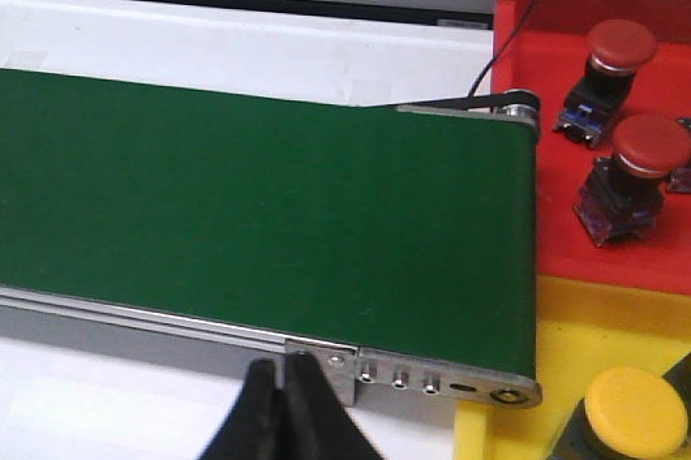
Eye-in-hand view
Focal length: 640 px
In this image, the depth of the red tray @ column 544, row 61 is roughly 47.9 centimetres.
With respect to the gripper tips, the lateral displacement of the red button @ column 622, row 44 is 19.4 centimetres right.
The gripper, to aim squarely at the yellow cap @ column 636, row 413, must move in the image down.
The arm's lateral step to align the jaws with the yellow cap @ column 636, row 413 is 13.9 centimetres right.
The sideways and vertical offset from the gripper's axis to the red tray @ column 544, row 61 is 19.2 centimetres right and 2.1 centimetres up.
The yellow cap @ column 636, row 413 is at a depth of 25.7 centimetres.
The up/down offset of the red button @ column 622, row 44 from the tool axis, in the gripper's own frame, is 4.1 centimetres up.
